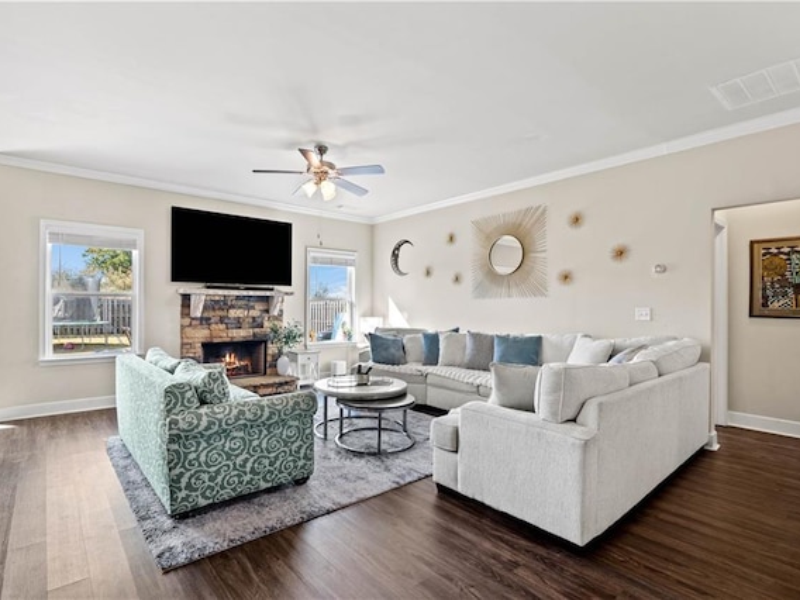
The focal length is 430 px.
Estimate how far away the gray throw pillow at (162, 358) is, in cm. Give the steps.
Opposite edges: (147, 351), (177, 368)
Physical size ≈ 27.5 cm
Size in pixels = √((177 − 147)² + (368 − 351)²) = 34 px
Distance from the camera = focal length × physical size ÷ size in pixels = 430 × 27.5 ÷ 34 = 347.8 cm
